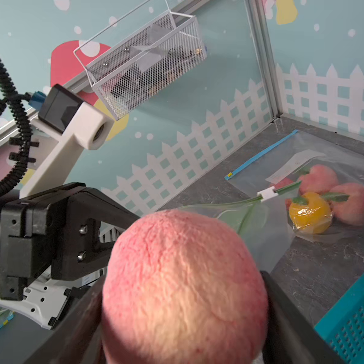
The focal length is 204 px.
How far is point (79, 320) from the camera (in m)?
0.073
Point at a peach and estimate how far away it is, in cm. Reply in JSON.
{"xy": [180, 252], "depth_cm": 7.5}
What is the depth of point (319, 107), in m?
0.655
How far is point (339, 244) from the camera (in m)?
0.405
